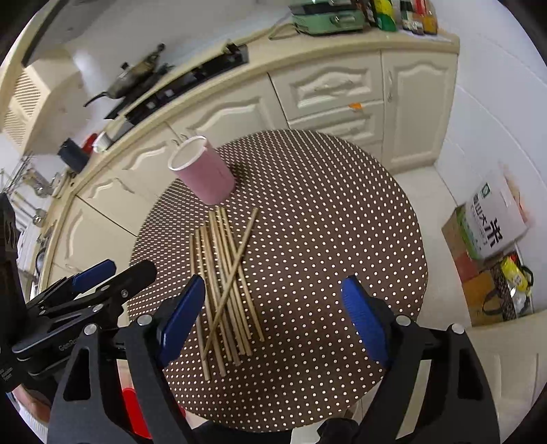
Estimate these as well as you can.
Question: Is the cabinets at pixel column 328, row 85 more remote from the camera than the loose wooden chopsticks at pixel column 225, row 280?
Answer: Yes

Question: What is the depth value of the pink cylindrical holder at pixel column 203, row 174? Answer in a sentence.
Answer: The z-distance from the camera to the pink cylindrical holder at pixel column 203, row 174 is 12.7 in.

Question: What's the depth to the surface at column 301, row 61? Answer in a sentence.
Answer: The surface at column 301, row 61 appears at a camera distance of 19.8 in.

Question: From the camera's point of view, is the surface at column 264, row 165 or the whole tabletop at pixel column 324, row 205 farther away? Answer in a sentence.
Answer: Looking at the whole tabletop at pixel column 324, row 205 and the surface at column 264, row 165, the one further back is the surface at column 264, row 165.

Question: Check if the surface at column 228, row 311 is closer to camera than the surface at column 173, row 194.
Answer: Yes

